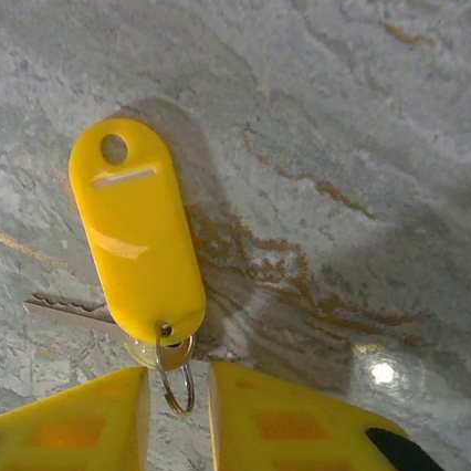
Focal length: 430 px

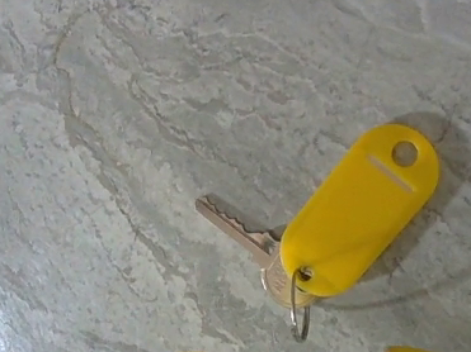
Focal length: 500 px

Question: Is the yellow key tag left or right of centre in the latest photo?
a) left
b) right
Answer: b

